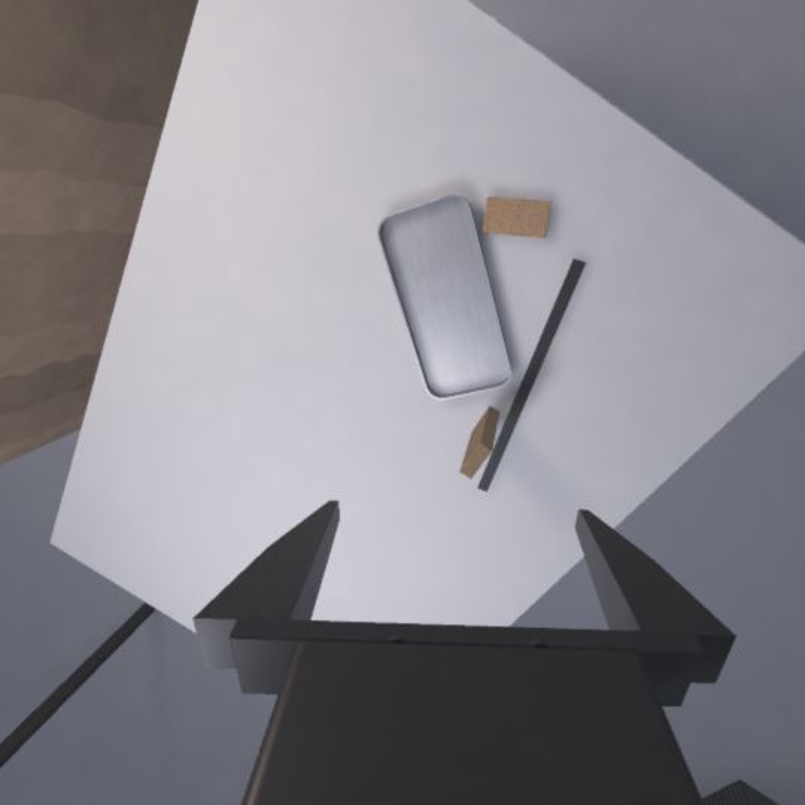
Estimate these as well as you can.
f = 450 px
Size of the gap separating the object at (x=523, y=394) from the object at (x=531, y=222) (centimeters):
3
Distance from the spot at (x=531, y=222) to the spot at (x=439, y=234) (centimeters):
9
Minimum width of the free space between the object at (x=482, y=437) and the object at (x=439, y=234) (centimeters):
2
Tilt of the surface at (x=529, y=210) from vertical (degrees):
90
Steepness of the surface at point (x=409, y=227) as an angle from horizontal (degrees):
0
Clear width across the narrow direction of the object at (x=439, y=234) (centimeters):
9
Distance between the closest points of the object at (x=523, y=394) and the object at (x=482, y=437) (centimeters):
1
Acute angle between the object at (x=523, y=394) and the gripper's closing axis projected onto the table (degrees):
75
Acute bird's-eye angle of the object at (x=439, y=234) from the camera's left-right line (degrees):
71
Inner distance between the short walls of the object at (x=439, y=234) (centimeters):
19
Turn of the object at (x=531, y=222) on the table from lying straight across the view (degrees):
3
